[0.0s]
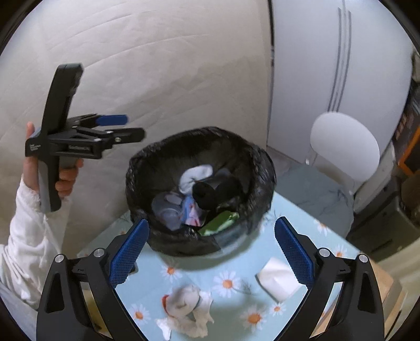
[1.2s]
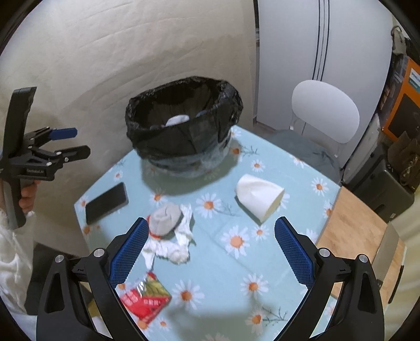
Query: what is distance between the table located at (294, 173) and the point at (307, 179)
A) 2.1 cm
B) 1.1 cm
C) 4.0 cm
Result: C) 4.0 cm
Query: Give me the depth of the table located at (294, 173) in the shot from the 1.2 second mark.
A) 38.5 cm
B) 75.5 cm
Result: A) 38.5 cm
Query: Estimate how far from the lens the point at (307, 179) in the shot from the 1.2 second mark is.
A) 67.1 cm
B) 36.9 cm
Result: B) 36.9 cm
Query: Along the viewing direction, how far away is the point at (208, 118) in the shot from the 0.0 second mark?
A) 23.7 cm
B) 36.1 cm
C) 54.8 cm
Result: C) 54.8 cm
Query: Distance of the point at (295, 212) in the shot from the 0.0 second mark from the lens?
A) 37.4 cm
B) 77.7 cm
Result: A) 37.4 cm
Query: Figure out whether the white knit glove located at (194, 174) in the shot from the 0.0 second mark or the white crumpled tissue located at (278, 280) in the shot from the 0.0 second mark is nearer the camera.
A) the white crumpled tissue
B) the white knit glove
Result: A) the white crumpled tissue
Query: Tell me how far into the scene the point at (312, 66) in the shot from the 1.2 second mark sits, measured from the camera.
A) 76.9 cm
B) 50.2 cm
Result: A) 76.9 cm
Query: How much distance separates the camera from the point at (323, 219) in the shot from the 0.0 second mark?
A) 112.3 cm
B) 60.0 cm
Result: B) 60.0 cm
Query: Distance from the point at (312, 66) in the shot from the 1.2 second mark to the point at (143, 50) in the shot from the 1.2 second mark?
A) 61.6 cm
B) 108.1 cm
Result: B) 108.1 cm
